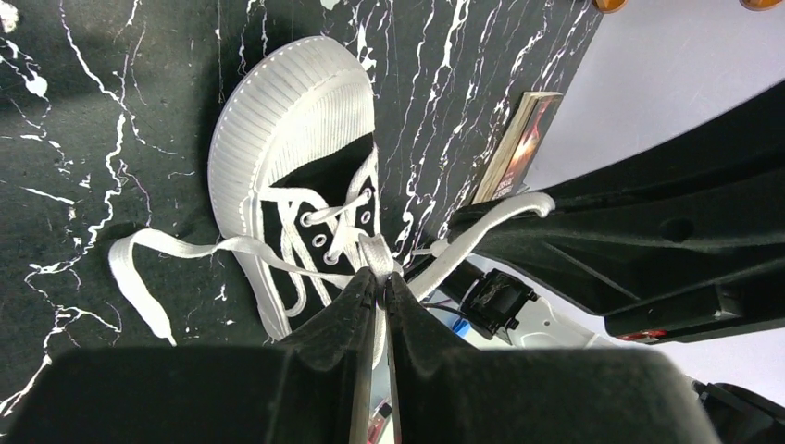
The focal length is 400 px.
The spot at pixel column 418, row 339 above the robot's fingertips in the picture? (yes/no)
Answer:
No.
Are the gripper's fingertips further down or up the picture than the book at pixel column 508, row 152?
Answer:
The gripper's fingertips are further down in the picture.
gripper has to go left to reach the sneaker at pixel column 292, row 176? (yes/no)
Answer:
yes
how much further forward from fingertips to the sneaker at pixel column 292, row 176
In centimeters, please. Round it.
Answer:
Approx. 6 cm.
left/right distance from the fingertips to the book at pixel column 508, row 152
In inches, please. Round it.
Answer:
7 in right to line up with the book at pixel column 508, row 152.
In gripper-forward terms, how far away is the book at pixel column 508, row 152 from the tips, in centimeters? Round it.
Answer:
Roughly 33 cm.
